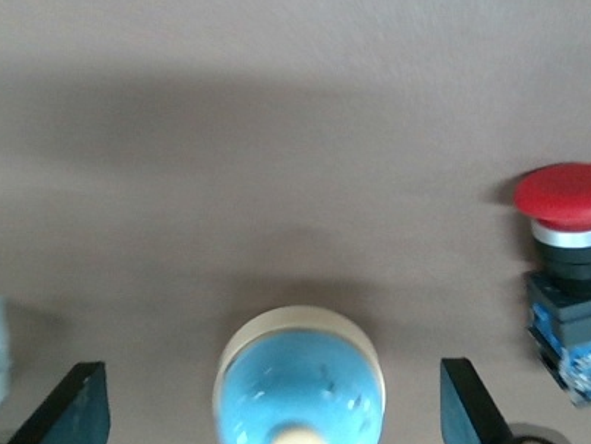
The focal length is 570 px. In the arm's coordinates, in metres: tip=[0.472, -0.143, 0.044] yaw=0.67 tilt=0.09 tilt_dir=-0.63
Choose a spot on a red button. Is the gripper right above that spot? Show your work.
Red button: at (568, 197)
Spot straight below the gripper: (276, 296)
Gap right in the image ~ 0.094 m
Gap up in the image ~ 0.044 m
Image right, in the arm's axes = (cos(yaw), sin(yaw)) = (cos(0.67), sin(0.67)) = (0.784, 0.621)
Image up, in the arm's axes = (-sin(yaw), cos(yaw)) = (-0.621, 0.784)
Move = gap right * image right + gap up * image up = 0.094 * (0.784, 0.621) + 0.044 * (-0.621, 0.784) = (0.046, 0.093) m
Target = tip + move = (0.472, -0.143) + (0.046, 0.093) = (0.518, -0.050) m
Length of the move = sqrt(0.046**2 + 0.093**2) = 0.104 m
Lined up (within 0.02 m)? 0.104 >= 0.02, so no
